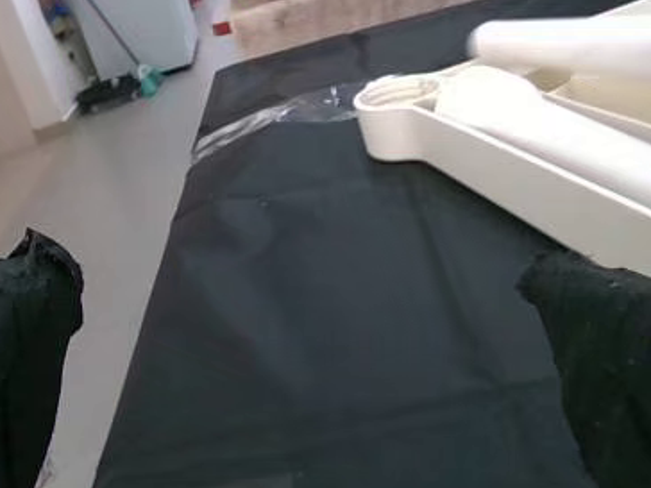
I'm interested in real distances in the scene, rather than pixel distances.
the point at column 231, row 385 → the point at column 371, row 9 length: 840 millimeters
the point at column 231, row 385 depth from viewpoint: 273 millimeters
nearest pick (the point at column 160, row 406, the point at column 317, row 235): the point at column 160, row 406
range the point at column 160, row 406 to the point at column 414, row 285: 112 millimeters
